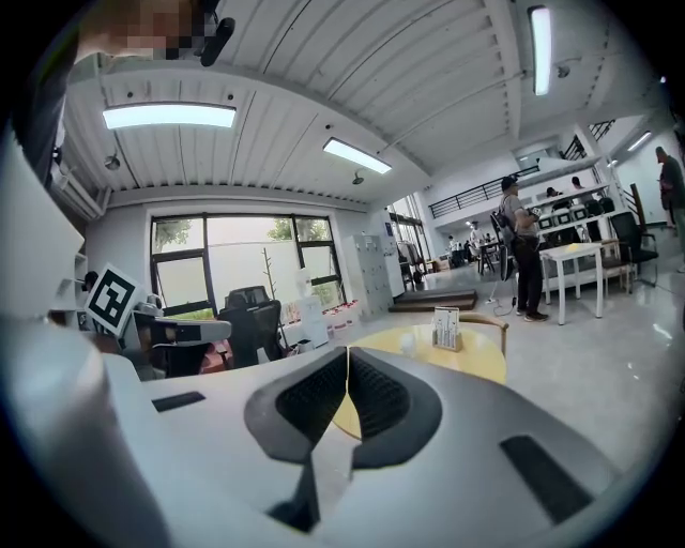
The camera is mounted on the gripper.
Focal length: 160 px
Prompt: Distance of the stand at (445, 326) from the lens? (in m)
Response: 0.495 metres from the camera.

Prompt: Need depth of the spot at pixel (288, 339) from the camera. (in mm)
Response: Estimated at 2448 millimetres.

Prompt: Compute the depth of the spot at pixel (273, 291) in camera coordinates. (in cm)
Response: About 228.7 centimetres.

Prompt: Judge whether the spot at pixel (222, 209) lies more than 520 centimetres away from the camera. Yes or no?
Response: No.

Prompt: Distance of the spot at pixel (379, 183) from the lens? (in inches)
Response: Estimated at 134.2 inches.

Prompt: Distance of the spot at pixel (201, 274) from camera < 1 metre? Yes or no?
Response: No.

